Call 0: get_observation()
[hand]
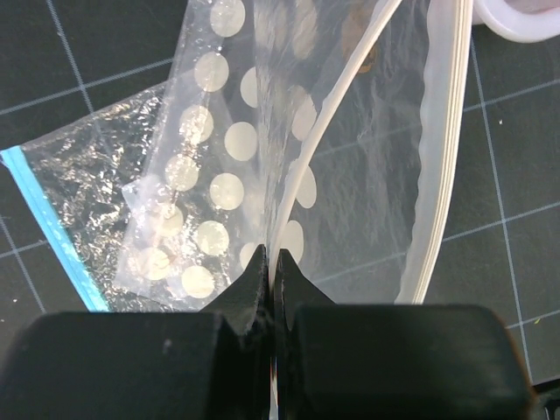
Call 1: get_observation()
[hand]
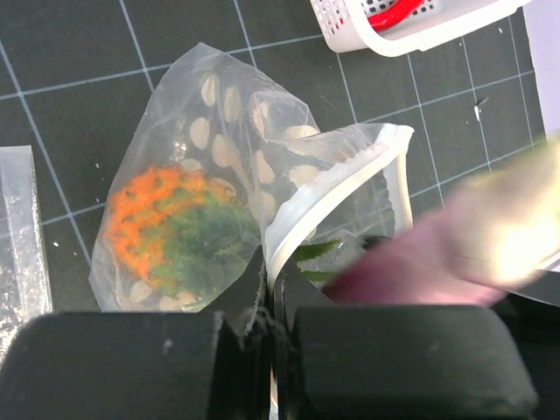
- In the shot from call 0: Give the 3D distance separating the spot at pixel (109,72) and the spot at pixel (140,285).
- 17.8 centimeters
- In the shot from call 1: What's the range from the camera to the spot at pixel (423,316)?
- 3.4 centimeters
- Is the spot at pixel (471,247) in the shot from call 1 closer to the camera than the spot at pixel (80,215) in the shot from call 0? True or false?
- true
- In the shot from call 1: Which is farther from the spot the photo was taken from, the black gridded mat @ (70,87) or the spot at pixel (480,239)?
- the black gridded mat @ (70,87)
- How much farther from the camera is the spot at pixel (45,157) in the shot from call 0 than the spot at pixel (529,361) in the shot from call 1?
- 11.8 centimeters
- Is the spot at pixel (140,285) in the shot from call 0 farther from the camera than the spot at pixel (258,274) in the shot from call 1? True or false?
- true
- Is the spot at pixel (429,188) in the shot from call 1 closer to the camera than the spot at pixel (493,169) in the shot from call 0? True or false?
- false
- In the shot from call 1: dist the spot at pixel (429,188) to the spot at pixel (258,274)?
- 40.7 centimeters
